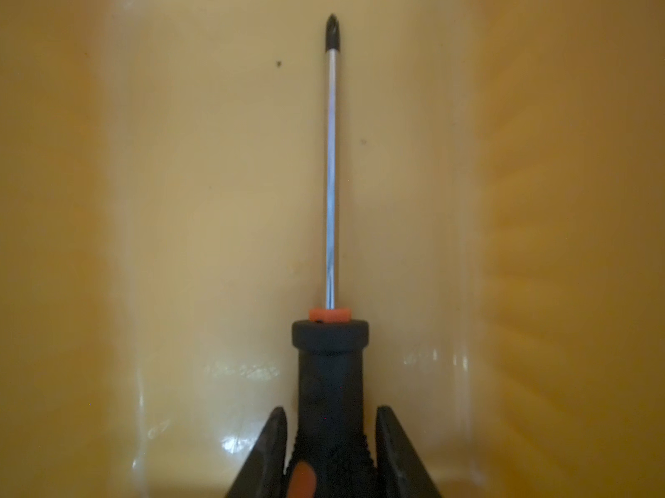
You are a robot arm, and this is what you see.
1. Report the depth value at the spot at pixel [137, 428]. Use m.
0.112 meters, roughly.
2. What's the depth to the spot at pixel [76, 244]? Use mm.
Looks like 100 millimeters.
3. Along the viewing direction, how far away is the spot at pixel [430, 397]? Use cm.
It's 10.9 centimeters away.
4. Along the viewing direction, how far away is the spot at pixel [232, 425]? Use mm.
Roughly 111 millimeters from the viewpoint.
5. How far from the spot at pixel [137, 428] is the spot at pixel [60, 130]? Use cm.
10.8 centimeters or so.
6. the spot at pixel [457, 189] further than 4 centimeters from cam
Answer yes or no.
Yes
